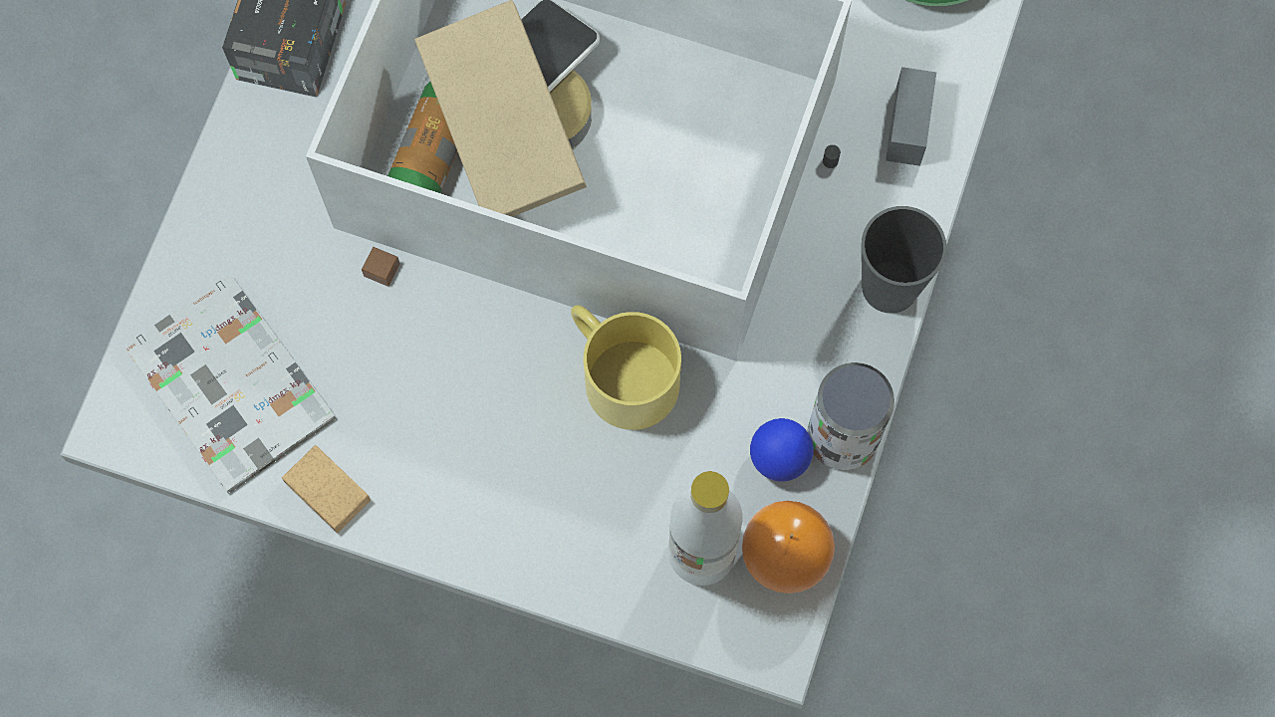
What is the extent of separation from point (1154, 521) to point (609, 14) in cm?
109.4

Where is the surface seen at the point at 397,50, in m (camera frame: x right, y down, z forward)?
(-0.225, -0.290, 1.931)

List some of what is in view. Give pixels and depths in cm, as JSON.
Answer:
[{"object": "book", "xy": [229, 383], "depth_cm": 187.7}, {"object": "mug", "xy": [630, 367], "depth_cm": 189.0}]

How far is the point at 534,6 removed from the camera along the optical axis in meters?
1.95

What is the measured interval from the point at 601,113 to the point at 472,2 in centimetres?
17.2

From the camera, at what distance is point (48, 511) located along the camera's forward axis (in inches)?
104.46

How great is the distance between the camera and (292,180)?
6.402 feet

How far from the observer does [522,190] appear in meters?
1.85

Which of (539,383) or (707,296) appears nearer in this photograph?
(707,296)

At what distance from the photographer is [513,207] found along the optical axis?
73.02 inches

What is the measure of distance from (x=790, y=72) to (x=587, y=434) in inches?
16.14

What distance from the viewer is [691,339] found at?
6.167 feet

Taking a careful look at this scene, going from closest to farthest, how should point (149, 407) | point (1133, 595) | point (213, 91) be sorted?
1. point (149, 407)
2. point (1133, 595)
3. point (213, 91)

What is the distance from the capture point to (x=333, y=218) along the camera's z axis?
6.265 feet

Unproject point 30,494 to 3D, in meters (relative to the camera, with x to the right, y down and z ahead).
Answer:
(-0.785, 0.176, 2.660)

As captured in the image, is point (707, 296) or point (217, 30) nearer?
point (707, 296)

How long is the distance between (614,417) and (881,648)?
2.869 ft

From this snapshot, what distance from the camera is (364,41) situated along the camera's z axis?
1813 millimetres
